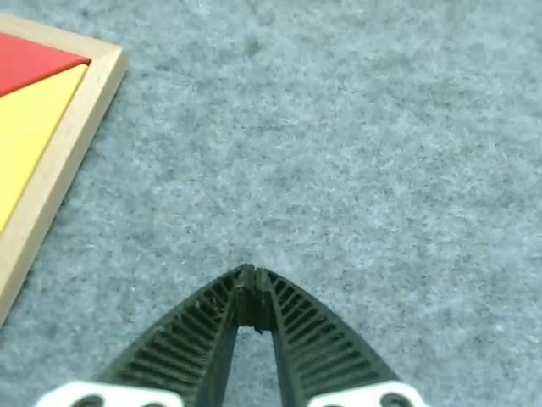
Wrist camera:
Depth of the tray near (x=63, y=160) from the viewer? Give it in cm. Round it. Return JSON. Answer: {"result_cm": 14}
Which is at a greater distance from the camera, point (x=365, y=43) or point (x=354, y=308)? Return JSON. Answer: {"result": "point (x=365, y=43)"}
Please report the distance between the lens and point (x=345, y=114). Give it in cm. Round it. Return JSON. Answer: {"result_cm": 16}
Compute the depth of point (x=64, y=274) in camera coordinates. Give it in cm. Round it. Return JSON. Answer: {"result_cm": 14}
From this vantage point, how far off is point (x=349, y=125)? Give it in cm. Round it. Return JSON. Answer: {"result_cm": 16}
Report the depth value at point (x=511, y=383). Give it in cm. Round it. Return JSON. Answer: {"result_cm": 13}
